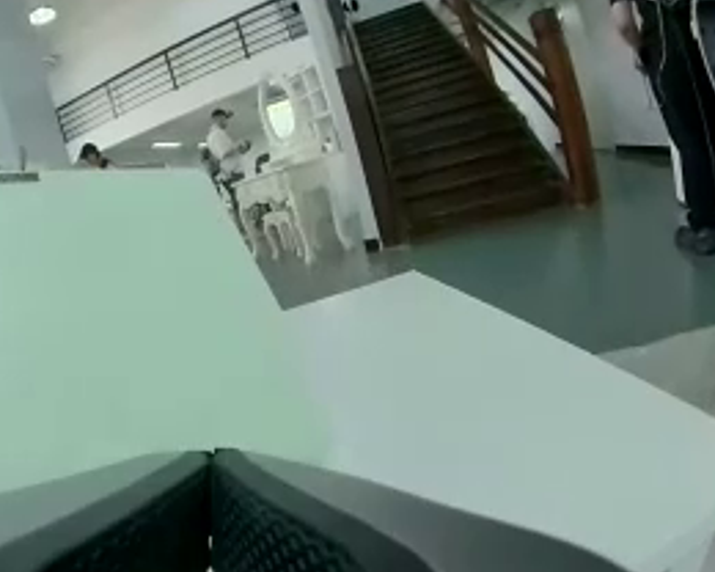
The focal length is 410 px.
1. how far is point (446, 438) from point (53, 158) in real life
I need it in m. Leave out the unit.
1.503
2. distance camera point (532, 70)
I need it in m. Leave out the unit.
3.001
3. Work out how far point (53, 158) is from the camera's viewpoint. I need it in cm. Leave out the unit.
115.4
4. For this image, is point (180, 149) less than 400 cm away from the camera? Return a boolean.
false
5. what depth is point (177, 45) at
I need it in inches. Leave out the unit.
230.6
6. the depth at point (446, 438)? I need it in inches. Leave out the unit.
13.2
